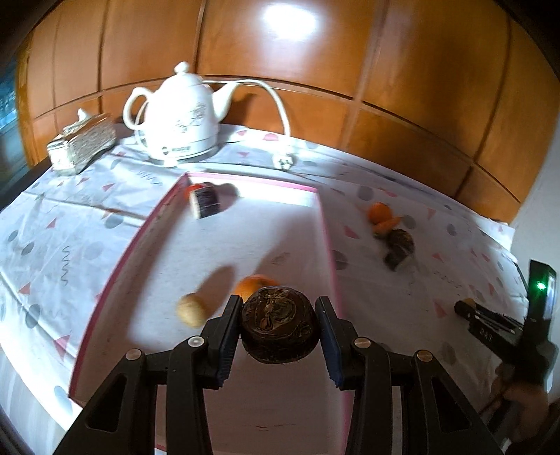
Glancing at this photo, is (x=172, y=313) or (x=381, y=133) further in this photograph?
(x=381, y=133)

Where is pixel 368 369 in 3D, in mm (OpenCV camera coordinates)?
(31, 43, 60)

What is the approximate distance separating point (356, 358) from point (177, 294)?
0.153 metres

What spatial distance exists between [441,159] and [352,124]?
261 millimetres

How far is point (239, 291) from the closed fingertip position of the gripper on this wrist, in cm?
3.6

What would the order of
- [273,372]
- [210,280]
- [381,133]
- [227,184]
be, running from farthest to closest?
[381,133] → [227,184] → [210,280] → [273,372]

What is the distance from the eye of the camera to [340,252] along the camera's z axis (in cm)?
24.4

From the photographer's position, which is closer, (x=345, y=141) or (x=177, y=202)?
(x=177, y=202)

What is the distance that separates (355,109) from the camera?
390mm

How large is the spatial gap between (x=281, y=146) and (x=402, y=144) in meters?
0.294

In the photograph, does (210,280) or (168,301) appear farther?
(210,280)

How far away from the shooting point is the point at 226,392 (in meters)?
0.120

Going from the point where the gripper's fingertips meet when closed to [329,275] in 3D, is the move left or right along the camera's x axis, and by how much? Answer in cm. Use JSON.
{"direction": "right", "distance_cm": 4.6}

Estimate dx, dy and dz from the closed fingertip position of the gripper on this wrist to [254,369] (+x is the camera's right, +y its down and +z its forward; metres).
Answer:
(-0.017, 0.057, 0.006)

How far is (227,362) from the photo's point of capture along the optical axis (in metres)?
0.075

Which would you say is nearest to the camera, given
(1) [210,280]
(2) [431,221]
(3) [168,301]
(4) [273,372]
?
(4) [273,372]

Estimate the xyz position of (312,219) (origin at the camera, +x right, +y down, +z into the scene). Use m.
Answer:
(0.044, -0.031, 0.273)

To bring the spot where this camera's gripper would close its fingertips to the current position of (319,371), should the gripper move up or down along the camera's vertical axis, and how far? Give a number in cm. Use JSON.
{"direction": "down", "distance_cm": 6.3}

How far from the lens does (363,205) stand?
33.5cm

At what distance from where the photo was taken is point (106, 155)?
350mm

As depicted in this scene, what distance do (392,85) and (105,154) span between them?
67.6 cm

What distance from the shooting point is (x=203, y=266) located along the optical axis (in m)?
0.195

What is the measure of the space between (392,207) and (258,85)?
378mm

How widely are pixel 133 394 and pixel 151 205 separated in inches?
10.19

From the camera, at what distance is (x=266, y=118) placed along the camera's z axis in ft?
1.411

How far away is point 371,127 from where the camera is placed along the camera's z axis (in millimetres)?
408

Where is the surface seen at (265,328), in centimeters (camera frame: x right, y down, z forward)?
(-0.6, 3.9, 9.3)
